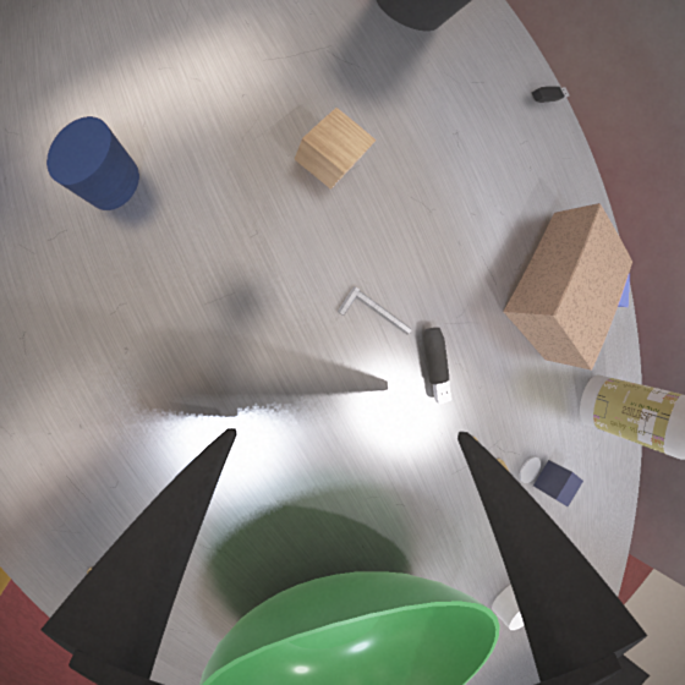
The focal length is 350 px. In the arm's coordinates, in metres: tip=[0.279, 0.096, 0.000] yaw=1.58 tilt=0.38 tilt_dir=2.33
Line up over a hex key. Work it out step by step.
Hex key: pixel (373, 306)
Where the gripper would land: (332, 417)
Gap right in the image ≈ 0.020 m
Gap up in the image ≈ 0.058 m
Image right, in the arm's axes = (cos(yaw), sin(yaw)) = (cos(1.58), sin(1.58)) = (-0.009, 1.000)
Image up, in the arm's axes = (-sin(yaw), cos(yaw)) = (-1.000, -0.009)
Move = gap right × image right + gap up × image up = 0.020 × (-0.009, 1.000) + 0.058 × (-1.000, -0.009) = (-0.058, 0.019) m
Goal = tip + move = (0.279, 0.096) + (-0.058, 0.019) = (0.221, 0.115) m
Length of the move = √((-0.058)² + 0.019²) = 0.061 m
Lined up already (within 0.02 m)? 0.061 ≥ 0.02, so no
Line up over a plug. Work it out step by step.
Plug: pixel (437, 363)
Where the gripper would land: (332, 417)
Gap right in the image ≈ 0.053 m
Gap up in the image ≈ 0.029 m
Image right, in the arm's axes = (cos(yaw), sin(yaw)) = (cos(1.58), sin(1.58)) = (-0.009, 1.000)
Image up, in the arm's axes = (-sin(yaw), cos(yaw)) = (-1.000, -0.009)
Move = gap right × image right + gap up × image up = 0.053 × (-0.009, 1.000) + 0.029 × (-1.000, -0.009) = (-0.029, 0.053) m
Goal = tip + move = (0.279, 0.096) + (-0.029, 0.053) = (0.250, 0.149) m
Length of the move = √((-0.029)² + 0.053²) = 0.060 m
Lined up already (within 0.02 m)? 0.060 ≥ 0.02, so no
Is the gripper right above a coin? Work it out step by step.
Coin: pixel (530, 470)
Where the gripper would land: (332, 417)
Gap right in the image ≈ 0.154 m
Gap up in the image ≈ -0.060 m
Image right, in the arm's axes = (cos(yaw), sin(yaw)) = (cos(1.58), sin(1.58)) = (-0.009, 1.000)
Image up, in the arm's axes = (-sin(yaw), cos(yaw)) = (-1.000, -0.009)
Move = gap right × image right + gap up × image up = 0.154 × (-0.009, 1.000) + (-0.060) × (-1.000, -0.009) = (0.059, 0.155) m
Goal = tip + move = (0.279, 0.096) + (0.059, 0.155) = (0.338, 0.251) m
Length of the move = √(0.059² + 0.155²) = 0.166 m
Lined up (within 0.02 m)? 0.166 ≥ 0.02, so no
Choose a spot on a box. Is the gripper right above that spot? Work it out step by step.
Box: pixel (571, 286)
Where the gripper would land: (332, 417)
Gap right in the image ≈ 0.124 m
Gap up in the image ≈ 0.074 m
Image right, in the arm's axes = (cos(yaw), sin(yaw)) = (cos(1.58), sin(1.58)) = (-0.009, 1.000)
Image up, in the arm's axes = (-sin(yaw), cos(yaw)) = (-1.000, -0.009)
Move = gap right × image right + gap up × image up = 0.124 × (-0.009, 1.000) + 0.074 × (-1.000, -0.009) = (-0.075, 0.123) m
Goal = tip + move = (0.279, 0.096) + (-0.075, 0.123) = (0.204, 0.219) m
Length of the move = √((-0.075)² + 0.123²) = 0.144 m
Lined up (within 0.02 m)? 0.144 ≥ 0.02, so no
